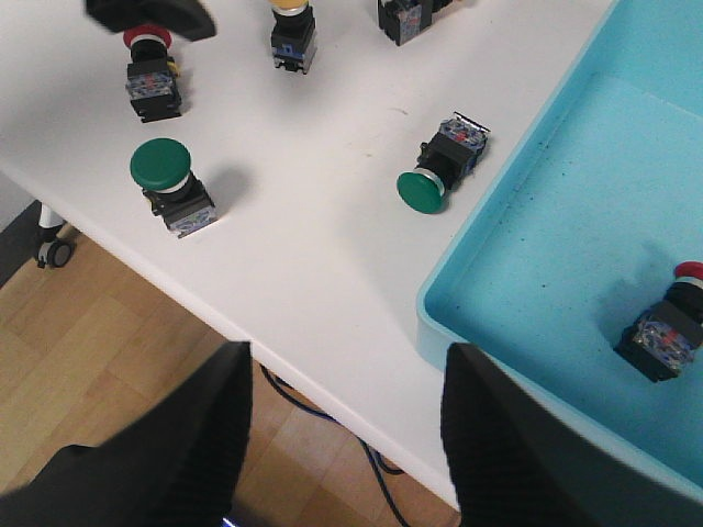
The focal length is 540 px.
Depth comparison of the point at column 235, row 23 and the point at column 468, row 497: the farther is the point at column 235, row 23.
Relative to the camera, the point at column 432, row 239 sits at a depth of 15.9 inches.
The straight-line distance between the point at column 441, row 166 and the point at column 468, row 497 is 12.7 inches.
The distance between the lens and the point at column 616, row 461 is 2.8 inches.
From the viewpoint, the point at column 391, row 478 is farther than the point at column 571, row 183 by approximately 24.9 inches.
